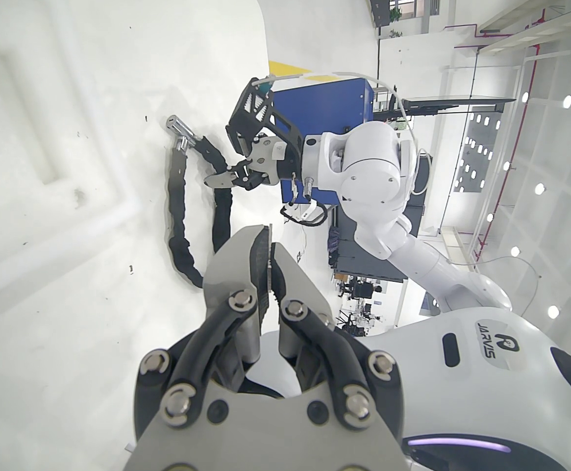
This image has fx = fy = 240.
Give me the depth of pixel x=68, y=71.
0.166 metres.

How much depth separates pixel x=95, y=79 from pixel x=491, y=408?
0.072 metres.

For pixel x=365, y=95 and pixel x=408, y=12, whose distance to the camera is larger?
Pixel x=408, y=12.

